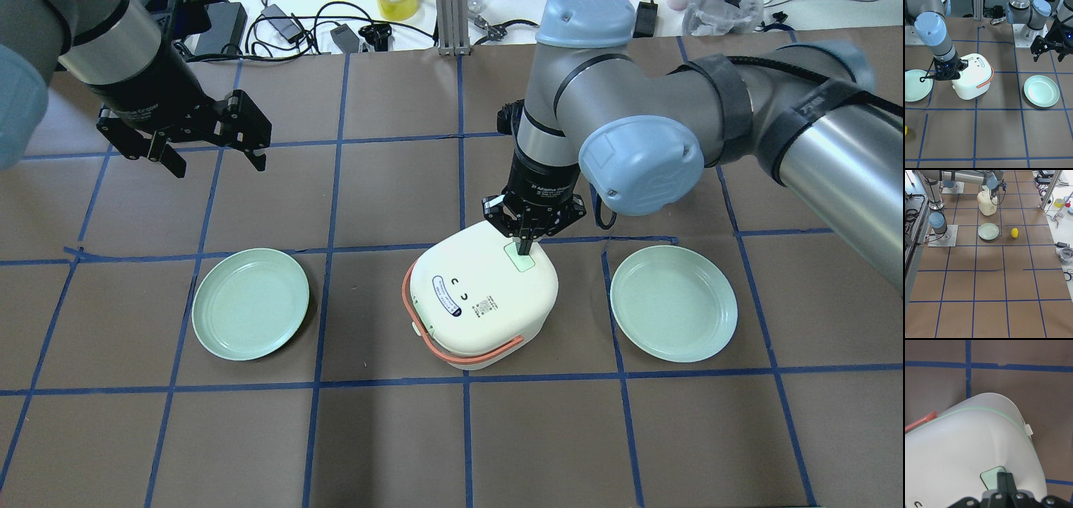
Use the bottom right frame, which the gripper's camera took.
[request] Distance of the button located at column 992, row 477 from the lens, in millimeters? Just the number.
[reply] 153
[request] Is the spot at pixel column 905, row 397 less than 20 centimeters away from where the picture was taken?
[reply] No.
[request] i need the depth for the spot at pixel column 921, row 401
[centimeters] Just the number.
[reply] 33.7
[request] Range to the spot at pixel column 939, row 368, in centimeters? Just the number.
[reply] 30.7
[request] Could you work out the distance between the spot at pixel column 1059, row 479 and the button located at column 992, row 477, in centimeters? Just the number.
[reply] 26.5
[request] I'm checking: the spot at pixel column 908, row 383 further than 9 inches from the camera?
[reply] Yes.
